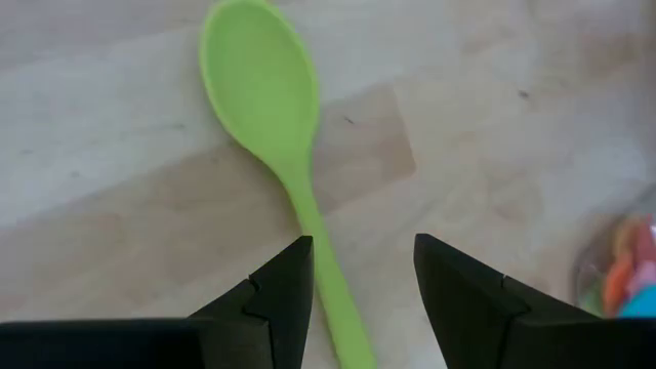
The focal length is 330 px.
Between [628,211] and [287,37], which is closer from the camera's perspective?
[287,37]

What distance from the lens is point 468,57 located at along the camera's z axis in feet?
0.609

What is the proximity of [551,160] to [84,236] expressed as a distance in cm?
26.4

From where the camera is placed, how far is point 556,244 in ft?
0.763

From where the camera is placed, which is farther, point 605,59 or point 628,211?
point 628,211

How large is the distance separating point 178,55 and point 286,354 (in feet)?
0.378

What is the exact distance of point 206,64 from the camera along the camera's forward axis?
122mm

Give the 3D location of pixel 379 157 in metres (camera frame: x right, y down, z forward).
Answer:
(0.025, -0.015, 0.168)

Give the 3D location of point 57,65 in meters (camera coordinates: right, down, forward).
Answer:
(-0.094, -0.042, 0.113)

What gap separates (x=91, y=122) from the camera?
11.9 cm

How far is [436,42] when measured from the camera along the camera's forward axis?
0.576ft

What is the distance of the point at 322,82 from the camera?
0.152 m

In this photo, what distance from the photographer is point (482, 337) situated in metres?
0.067

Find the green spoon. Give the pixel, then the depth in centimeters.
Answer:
[278,145], 13.4 centimeters

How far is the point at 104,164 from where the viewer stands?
0.398 feet

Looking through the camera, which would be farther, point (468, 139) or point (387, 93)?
point (468, 139)

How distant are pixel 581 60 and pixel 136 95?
271 mm
